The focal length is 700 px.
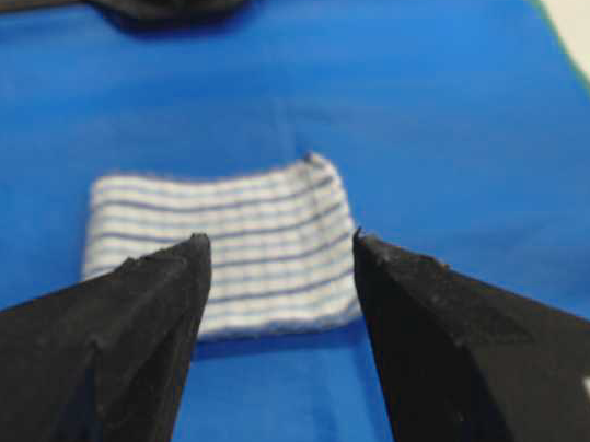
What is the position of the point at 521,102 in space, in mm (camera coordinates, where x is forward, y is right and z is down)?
(551, 177, -93)

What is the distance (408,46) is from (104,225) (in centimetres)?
31.4

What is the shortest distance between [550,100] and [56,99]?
0.401 m

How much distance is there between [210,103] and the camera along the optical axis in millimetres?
567

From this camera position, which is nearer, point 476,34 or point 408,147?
point 408,147

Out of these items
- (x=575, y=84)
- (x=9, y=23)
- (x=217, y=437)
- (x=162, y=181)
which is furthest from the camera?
(x=9, y=23)

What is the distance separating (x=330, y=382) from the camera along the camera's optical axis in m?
0.394

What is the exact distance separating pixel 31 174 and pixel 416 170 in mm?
287

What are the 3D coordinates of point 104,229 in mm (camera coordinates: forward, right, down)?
(447, -123, 5)

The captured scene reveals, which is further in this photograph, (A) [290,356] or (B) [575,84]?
(B) [575,84]

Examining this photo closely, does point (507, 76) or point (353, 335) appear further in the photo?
point (507, 76)

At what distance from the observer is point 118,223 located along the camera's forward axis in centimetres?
45.0

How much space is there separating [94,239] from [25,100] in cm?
20.4

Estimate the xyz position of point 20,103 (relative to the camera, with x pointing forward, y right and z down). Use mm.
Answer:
(579, -232, -100)

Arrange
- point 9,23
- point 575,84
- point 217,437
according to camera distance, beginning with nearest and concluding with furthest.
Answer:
point 217,437
point 575,84
point 9,23

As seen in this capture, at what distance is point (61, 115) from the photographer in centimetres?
56.4

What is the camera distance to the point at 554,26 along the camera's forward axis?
0.619 metres

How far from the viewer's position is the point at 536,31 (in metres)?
0.615

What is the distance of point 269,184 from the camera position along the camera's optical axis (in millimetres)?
488

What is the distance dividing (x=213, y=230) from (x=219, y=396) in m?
0.118

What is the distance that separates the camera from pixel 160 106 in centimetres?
56.6

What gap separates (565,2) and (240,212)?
39.3 cm

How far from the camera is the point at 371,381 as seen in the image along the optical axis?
1.293 feet
